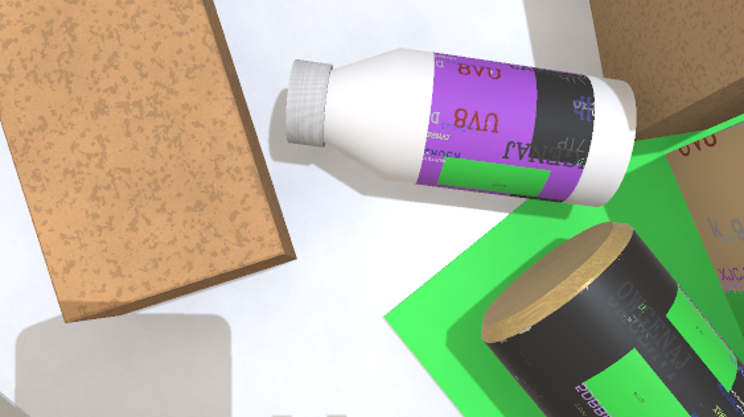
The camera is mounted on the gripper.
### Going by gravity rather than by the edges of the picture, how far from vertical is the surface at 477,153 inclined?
Around 52°

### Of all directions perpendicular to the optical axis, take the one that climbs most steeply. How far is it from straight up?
Around 83°

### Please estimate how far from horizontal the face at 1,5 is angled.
Around 0°

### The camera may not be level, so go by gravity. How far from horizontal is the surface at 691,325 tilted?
Around 37°

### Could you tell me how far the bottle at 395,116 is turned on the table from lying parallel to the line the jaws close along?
Around 7°

